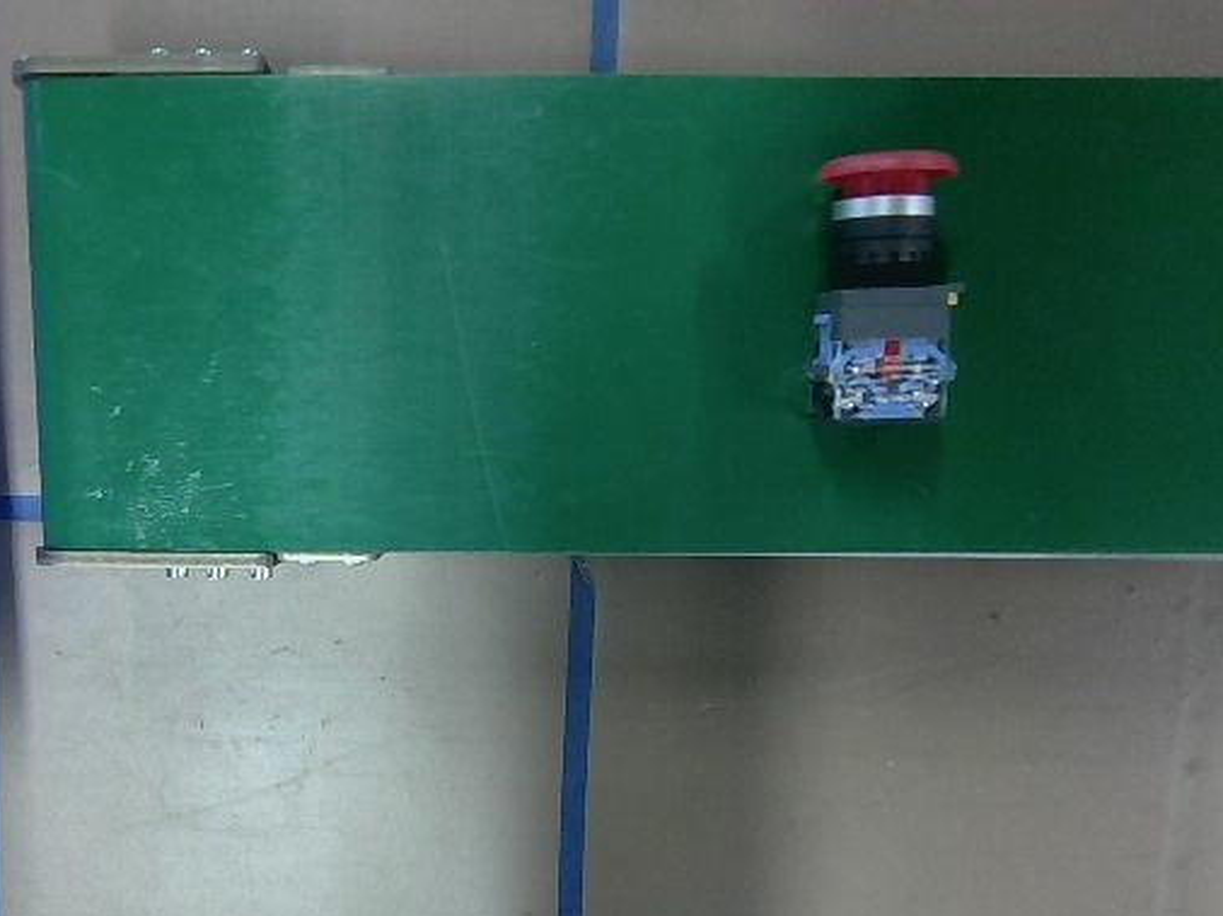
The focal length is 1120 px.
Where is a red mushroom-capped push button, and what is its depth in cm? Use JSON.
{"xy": [902, 170], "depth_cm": 34.4}
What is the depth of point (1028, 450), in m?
0.360
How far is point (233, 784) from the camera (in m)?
0.453
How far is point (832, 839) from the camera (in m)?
0.451
